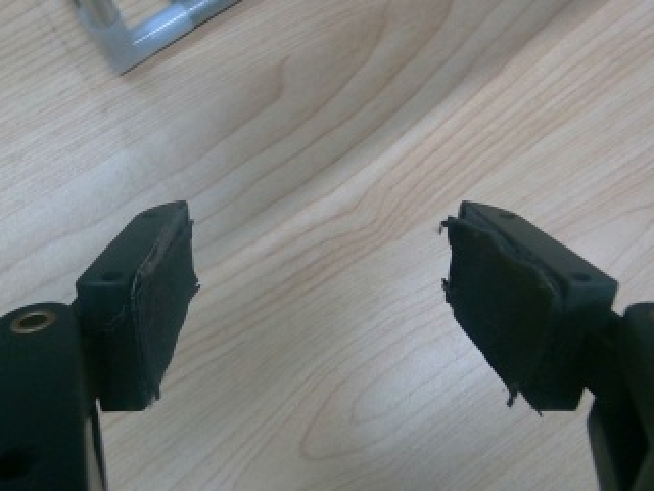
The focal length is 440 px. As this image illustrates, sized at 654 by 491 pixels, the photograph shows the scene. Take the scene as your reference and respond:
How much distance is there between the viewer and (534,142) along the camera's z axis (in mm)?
186

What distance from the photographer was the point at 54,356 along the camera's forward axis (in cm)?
6.1

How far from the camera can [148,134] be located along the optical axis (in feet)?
0.539

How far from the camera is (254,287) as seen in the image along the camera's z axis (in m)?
0.160

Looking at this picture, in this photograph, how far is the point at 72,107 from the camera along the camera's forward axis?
0.162 metres

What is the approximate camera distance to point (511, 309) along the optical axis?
8.9cm

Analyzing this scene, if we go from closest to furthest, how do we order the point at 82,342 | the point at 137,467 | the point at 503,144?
the point at 82,342 → the point at 137,467 → the point at 503,144

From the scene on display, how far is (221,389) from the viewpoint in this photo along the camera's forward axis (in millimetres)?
152

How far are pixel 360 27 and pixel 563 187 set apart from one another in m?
0.104

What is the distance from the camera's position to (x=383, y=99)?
18.0 cm

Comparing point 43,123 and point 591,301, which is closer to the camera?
point 591,301

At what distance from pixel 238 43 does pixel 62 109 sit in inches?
2.89

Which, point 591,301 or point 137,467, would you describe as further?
point 137,467

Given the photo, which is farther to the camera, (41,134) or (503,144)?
(503,144)

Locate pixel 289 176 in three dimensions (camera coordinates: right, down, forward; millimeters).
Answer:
(-15, -26, 169)

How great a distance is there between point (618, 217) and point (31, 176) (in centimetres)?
22.8

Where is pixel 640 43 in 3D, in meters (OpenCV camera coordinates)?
(0.134, -0.087, 0.201)

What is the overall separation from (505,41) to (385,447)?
169mm

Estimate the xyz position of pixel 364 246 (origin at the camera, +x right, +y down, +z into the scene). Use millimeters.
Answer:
(14, 0, 168)

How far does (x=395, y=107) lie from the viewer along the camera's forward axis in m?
0.180

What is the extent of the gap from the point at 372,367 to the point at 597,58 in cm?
16.2

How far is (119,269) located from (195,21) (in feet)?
0.432

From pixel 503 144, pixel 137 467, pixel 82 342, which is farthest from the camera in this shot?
pixel 503 144
